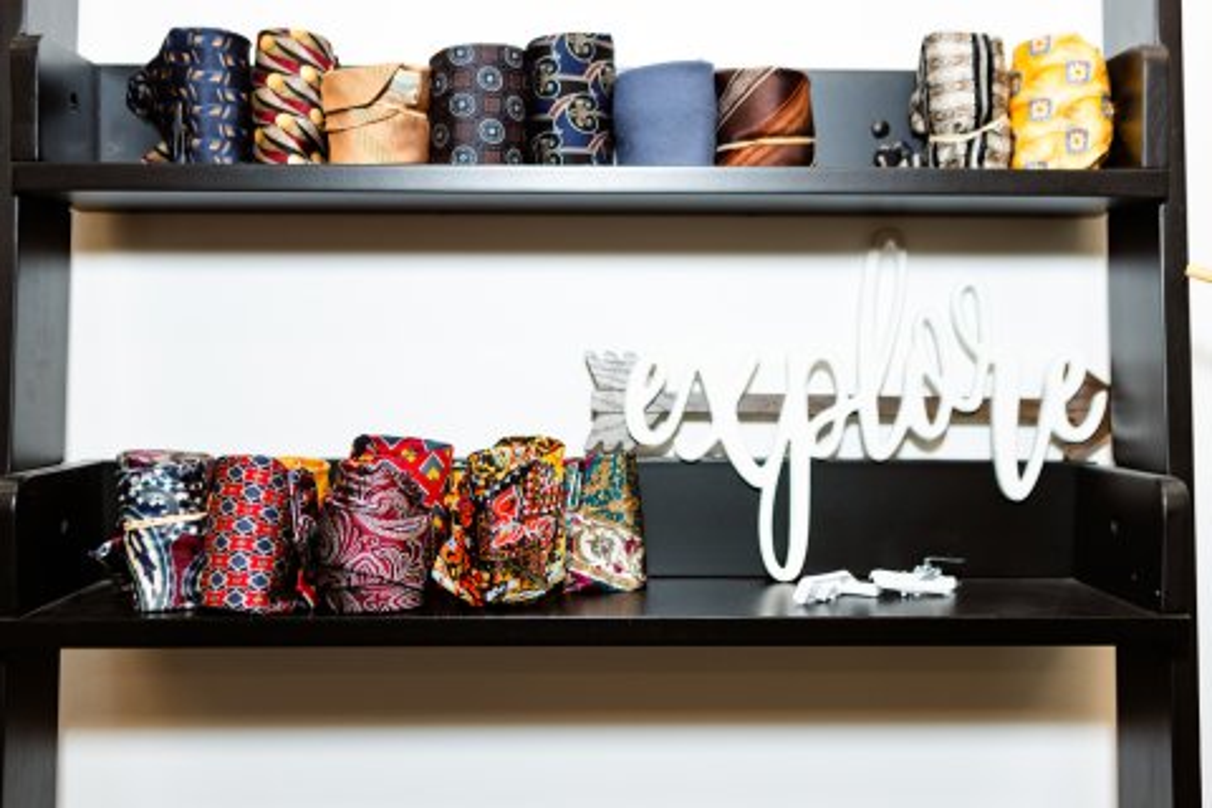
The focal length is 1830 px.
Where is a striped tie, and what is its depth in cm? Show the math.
Position in the image: (289, 97)
Opposite edges: (286, 162), (291, 31)
Span in the image = √((291 - 286)² + (162 - 31)²) = 131 px
Real span ≈ 8.9 cm
Distance = focal length · real span / span in the image = 1830 · 8.9 / 131 = 124.3 cm
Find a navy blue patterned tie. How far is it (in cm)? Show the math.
Position in the image: (198, 97)
Opposite edges: (195, 29), (198, 160)
Span in the image = √((198 - 195)² + (160 - 29)²) = 131 px
Real span ≈ 8.9 cm
Distance = focal length · real span / span in the image = 1830 · 8.9 / 131 = 124.3 cm
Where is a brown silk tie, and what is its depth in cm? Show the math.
Position in the image: (377, 114)
Opposite edges: (324, 109), (427, 119)
Span in the image = √((427 - 324)² + (119 - 109)²) = 103 px
Real span ≈ 7.0 cm
Distance = focal length · real span / span in the image = 1830 · 7.0 / 103 = 124.4 cm
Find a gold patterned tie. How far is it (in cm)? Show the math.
Position in the image: (1061, 104)
Opposite edges: (1059, 36), (1064, 167)
Span in the image = √((1064 - 1059)² + (167 - 36)²) = 131 px
Real span ≈ 8.9 cm
Distance = focal length · real span / span in the image = 1830 · 8.9 / 131 = 124.3 cm
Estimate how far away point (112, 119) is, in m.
1.314
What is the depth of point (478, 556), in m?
1.195
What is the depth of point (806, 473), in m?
1.283
